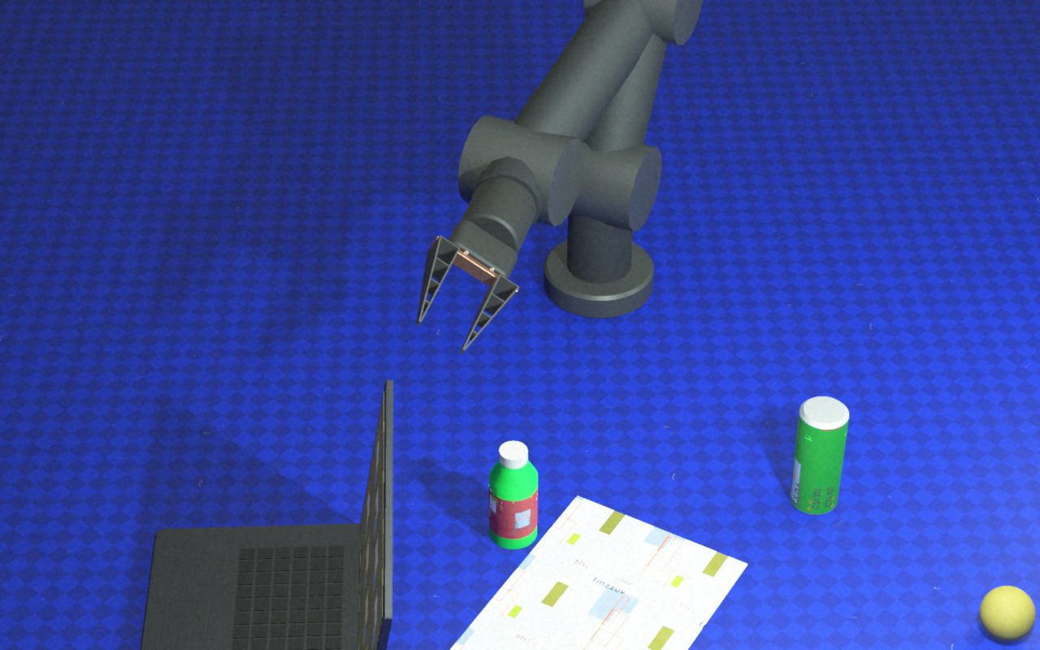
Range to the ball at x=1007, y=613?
2.14 m
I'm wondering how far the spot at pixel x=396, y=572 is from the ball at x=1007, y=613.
0.64 m
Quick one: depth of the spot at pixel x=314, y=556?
2.25 m
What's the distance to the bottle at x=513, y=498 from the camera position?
2.23 m
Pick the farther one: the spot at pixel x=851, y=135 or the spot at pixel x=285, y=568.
the spot at pixel x=851, y=135
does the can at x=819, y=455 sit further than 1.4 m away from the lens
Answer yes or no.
yes
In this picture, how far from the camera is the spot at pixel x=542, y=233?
2.74 m
